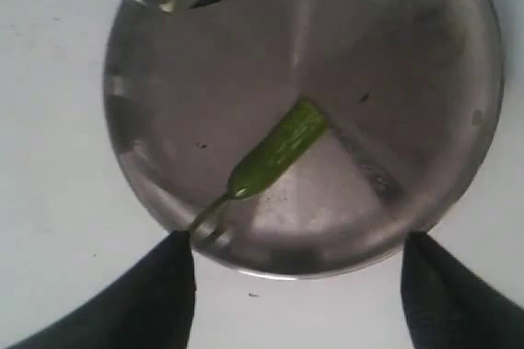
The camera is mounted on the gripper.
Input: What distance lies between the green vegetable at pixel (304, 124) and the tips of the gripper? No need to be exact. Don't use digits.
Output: Seven inches
